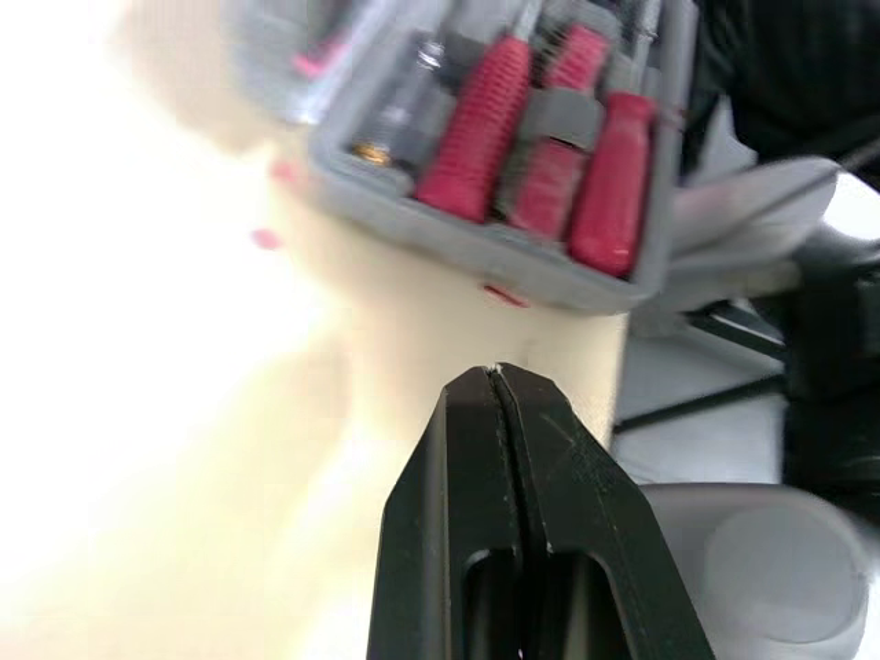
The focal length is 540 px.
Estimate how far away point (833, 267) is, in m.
0.328
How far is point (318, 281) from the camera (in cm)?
15.6
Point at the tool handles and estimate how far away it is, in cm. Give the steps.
Pixel: (481, 131)
Edges: (452, 113), (511, 136)
Span in pixels = sqrt((511 - 452)**2 + (136 - 113)**2) = 63 px
Actual span ~ 2.2 cm
Distance from the camera = focal length * actual span / span in pixels = 540 * 2.2 / 63 = 18.9 cm
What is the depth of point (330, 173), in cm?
15.6
